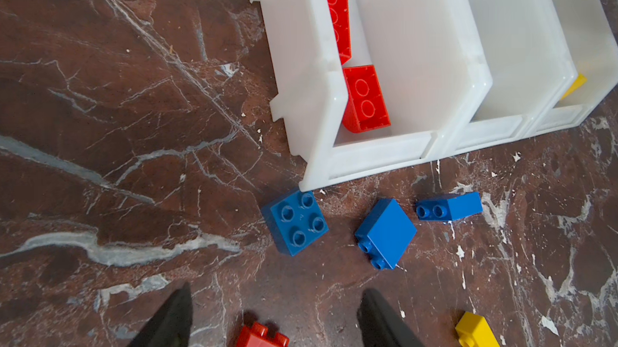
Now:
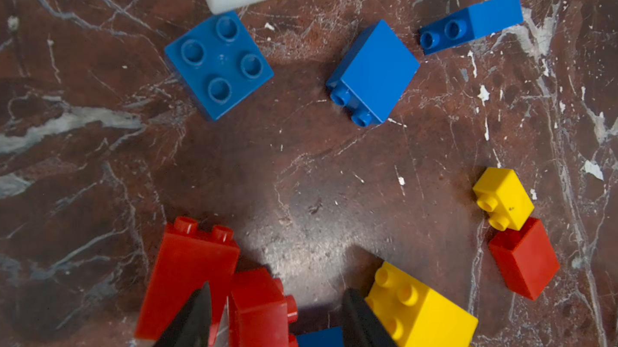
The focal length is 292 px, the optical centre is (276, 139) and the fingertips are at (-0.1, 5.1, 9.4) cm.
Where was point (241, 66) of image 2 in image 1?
[312, 224]
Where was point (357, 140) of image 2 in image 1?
[372, 277]
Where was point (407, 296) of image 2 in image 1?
out of view
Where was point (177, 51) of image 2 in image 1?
[278, 211]
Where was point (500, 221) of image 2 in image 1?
out of view
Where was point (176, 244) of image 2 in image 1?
[255, 343]
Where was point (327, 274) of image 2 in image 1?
out of view
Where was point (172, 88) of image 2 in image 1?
[261, 226]
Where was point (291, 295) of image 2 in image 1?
out of view
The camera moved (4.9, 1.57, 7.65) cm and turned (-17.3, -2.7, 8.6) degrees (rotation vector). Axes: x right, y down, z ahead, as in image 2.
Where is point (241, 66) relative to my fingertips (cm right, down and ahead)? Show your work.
Match in image 1: (312, 224)
Lens distortion: small
Without the rotation = (312, 224) rotated by (17.3, 2.7, -8.6) degrees = (330, 127)
Disparity in x = 330 - 241 = 89 px
Pixels from centre = 330 - 276 = 54 px
Depth = (focal length * move right - pixels from centre * move ahead) / disparity = (292 * 4.9 - 54 * 7.65) / 89 = (1430.8 - 413.1) / 89 = 1017.7 / 89 = 11.4 cm
Right of the camera: about -1.4 cm
Down from the camera: about -2.7 cm
Offset = (right, down, depth) - fingertips = (-1.4, -2.7, 11.4) - (-0.1, 5.1, 9.4) = (-1.3, -7.8, 2.0) cm
Would closing now pinch that exact spot? no
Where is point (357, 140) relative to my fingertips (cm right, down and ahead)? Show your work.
Match in image 1: (372, 277)
Lens distortion: small
Without the rotation = (372, 277) rotated by (17.3, 2.7, -8.6) degrees = (391, 166)
Disparity in x = 391 - 357 = 34 px
Pixels from centre = 391 - 276 = 115 px
Depth = (focal length * move right - pixels from centre * move ahead) / disparity = (292 * 4.9 - 115 * 7.65) / 34 = (1430.8 - 879.75) / 34 = 551.05 / 34 = 16.2 cm
Right of the camera = (x - centre x) * depth / focal length = (357 - 276) * 16.2 / 292 = 4.5 cm
Down from the camera = (y - centre y) * depth / focal length = (140 - 139) * 16.2 / 292 = 0.1 cm
Offset = (right, down, depth) - fingertips = (4.5, 0.1, 16.2) - (-0.1, 5.1, 9.4) = (4.6, -5.0, 6.8) cm
Would closing now pinch that exact spot? no
